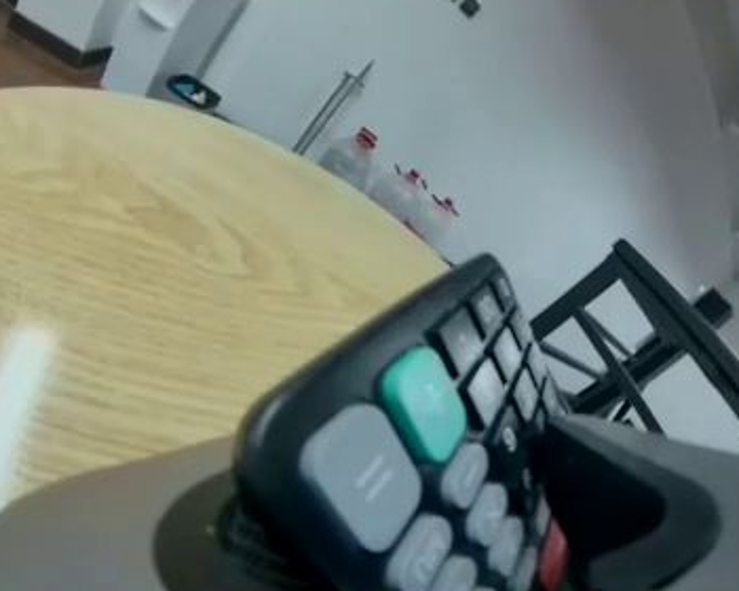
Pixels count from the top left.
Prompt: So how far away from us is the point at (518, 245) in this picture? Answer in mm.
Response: 2165 mm

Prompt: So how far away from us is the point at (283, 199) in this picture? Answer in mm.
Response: 255 mm

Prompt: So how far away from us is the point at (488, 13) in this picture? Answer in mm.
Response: 1121 mm

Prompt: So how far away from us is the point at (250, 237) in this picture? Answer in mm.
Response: 200 mm

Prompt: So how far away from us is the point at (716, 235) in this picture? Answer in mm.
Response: 2227 mm

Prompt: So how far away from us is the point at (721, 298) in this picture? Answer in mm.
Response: 961 mm

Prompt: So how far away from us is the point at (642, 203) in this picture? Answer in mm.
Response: 1919 mm

